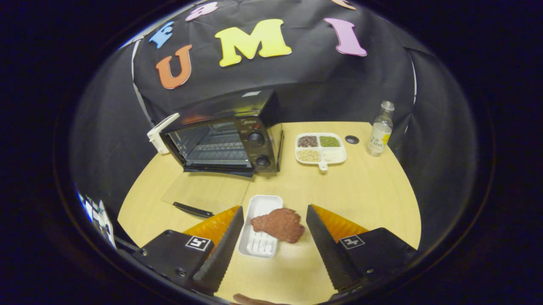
Q1. Need the farther of the white tray near [262, 244] and the toaster oven near [225, 141] from the camera.
A1. toaster oven

Q2. Measured from the camera, is the bottle near [380, 128] farther than the brown meat slice near [279, 224]? (Y/N)
A2. Y

Q3. Give me the depth of point [310, 168]. Give it in centimetres. Leave out the unit.
A3. 37.8

Q4. I need to know: is point [317, 140] over 20 centimetres from the camera? (Y/N)
A4. Y

